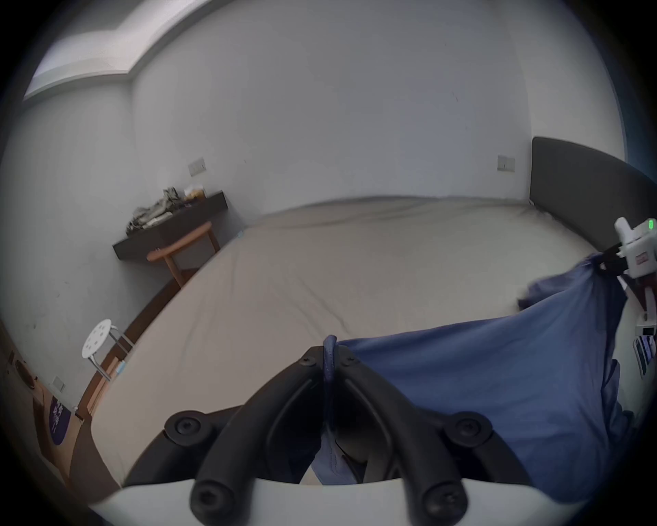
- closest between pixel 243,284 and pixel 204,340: pixel 204,340
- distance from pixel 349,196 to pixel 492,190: 101.3 cm
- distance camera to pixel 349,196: 117.2 cm
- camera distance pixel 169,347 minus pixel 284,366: 5.3 cm
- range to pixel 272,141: 102.9 cm
